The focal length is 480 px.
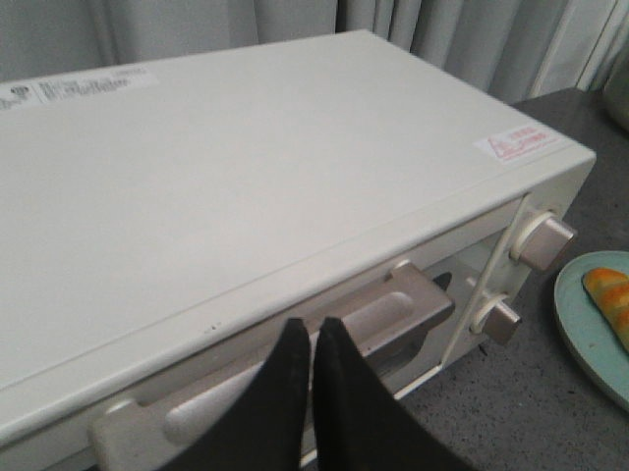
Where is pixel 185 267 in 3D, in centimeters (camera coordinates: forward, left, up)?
(17.1, 4.6, -1.8)

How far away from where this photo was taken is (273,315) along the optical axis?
0.166m

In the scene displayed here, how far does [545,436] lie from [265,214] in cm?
29.1

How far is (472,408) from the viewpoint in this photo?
36.3 centimetres

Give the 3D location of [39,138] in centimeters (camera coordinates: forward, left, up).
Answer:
(22.3, 12.5, 3.5)

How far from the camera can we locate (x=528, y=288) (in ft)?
1.511

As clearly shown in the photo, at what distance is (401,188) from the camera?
21.8 cm

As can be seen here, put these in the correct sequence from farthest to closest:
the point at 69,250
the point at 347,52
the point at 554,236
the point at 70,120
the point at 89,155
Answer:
the point at 347,52 → the point at 554,236 → the point at 70,120 → the point at 89,155 → the point at 69,250

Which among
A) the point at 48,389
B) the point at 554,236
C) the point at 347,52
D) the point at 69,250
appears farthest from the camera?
the point at 347,52

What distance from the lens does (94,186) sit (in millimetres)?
200

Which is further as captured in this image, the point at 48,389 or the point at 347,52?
the point at 347,52

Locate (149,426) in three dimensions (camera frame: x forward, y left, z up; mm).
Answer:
(144, 49, -62)

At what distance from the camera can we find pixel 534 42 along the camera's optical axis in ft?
2.278

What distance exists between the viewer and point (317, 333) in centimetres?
10.1

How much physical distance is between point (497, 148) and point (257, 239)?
0.464ft

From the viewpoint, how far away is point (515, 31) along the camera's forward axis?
0.669 meters

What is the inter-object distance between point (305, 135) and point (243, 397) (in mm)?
182

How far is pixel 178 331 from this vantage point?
151 mm

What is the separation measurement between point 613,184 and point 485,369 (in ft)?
1.198

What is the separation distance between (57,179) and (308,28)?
0.368m

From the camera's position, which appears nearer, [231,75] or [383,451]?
[383,451]

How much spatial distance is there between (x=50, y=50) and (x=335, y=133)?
26.8 centimetres

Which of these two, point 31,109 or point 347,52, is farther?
point 347,52
